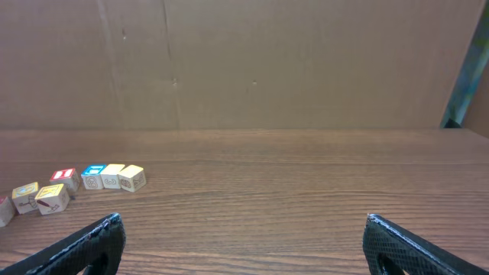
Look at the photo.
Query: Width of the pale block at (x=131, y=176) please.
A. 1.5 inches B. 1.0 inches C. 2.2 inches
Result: A
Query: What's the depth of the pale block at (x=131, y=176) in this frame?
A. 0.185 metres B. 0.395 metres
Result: B
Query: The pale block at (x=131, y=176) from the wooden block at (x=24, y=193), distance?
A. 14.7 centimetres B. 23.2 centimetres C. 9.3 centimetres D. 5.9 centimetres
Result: A
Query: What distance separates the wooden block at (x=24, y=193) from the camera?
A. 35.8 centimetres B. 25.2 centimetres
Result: A
